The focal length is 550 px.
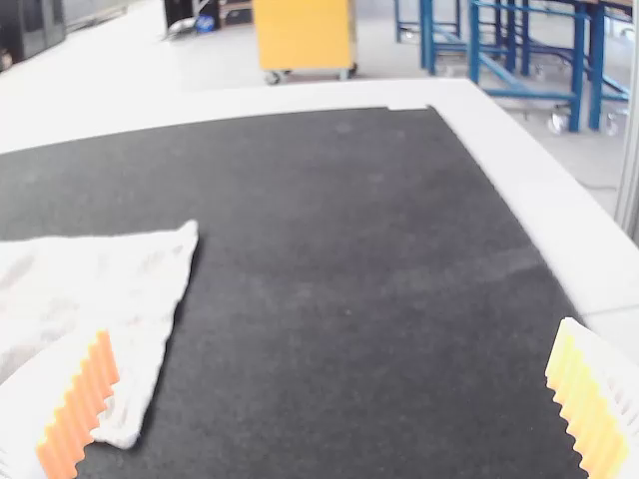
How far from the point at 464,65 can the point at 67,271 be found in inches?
172.40

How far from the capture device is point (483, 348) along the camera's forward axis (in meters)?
0.383

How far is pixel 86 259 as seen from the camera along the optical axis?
509 mm

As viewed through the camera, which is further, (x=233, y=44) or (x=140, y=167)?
(x=233, y=44)

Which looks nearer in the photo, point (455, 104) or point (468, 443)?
point (468, 443)

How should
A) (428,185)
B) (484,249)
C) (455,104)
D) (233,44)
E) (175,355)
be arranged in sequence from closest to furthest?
(175,355) → (484,249) → (428,185) → (455,104) → (233,44)

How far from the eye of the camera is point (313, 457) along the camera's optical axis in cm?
30.9

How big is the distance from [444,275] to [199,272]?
0.712 ft

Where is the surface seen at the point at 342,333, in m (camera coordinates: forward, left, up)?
(0.407, -0.012, -0.061)

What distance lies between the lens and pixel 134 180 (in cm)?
68.2

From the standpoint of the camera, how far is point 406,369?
1.215 ft

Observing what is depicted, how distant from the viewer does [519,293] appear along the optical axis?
43.5 centimetres

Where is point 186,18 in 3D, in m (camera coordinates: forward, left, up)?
(5.707, 1.643, 2.725)

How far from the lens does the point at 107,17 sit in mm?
7263

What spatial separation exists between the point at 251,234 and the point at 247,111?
1.462 feet

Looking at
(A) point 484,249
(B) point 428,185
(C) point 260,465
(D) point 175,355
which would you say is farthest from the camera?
(B) point 428,185

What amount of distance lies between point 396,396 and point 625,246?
1.071 feet

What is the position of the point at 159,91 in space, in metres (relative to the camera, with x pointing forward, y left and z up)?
(3.806, 1.257, 1.202)

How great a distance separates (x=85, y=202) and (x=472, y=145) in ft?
1.741

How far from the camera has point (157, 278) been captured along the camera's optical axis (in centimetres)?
47.4

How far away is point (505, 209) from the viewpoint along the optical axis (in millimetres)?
565

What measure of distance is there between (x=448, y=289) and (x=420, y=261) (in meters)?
0.048

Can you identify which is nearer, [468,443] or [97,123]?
[468,443]
